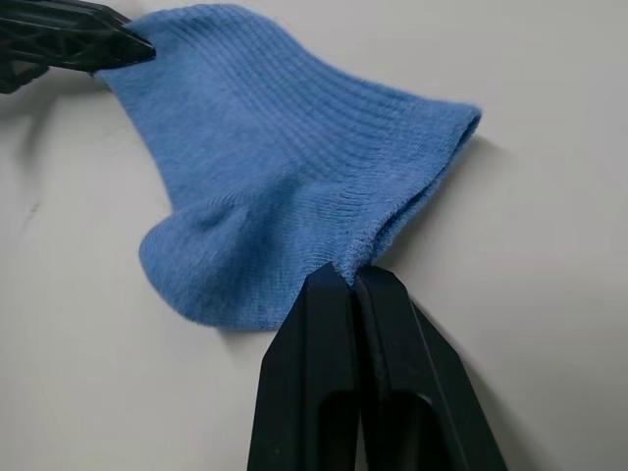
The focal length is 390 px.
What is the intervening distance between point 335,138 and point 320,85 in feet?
0.092

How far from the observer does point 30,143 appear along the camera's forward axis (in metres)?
0.190

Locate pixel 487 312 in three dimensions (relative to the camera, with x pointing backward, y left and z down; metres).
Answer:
(-0.087, -0.040, 0.018)

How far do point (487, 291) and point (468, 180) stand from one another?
1.21 inches

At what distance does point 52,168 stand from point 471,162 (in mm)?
177

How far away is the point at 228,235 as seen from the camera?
10.1cm

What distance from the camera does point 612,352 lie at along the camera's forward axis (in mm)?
77

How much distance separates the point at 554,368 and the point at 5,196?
21.8cm

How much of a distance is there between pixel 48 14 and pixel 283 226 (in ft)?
0.536

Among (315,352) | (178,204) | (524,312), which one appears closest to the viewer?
(315,352)

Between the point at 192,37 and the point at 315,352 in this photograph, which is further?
the point at 192,37

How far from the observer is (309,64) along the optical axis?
14.7cm

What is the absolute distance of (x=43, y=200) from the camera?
0.162 meters

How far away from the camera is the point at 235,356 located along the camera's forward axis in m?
0.097

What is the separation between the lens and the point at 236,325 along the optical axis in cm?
10.0

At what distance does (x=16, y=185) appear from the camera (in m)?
0.174

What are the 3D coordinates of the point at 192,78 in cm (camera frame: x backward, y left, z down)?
(-16.8, 5.4, -6.9)

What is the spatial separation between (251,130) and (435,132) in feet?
0.218

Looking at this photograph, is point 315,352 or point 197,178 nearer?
point 315,352

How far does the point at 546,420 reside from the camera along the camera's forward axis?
0.075 metres

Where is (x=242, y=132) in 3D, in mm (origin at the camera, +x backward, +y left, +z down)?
(-141, 26, -37)

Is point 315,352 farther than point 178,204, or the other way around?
point 178,204

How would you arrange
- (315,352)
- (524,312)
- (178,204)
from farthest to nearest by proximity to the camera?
(178,204), (524,312), (315,352)
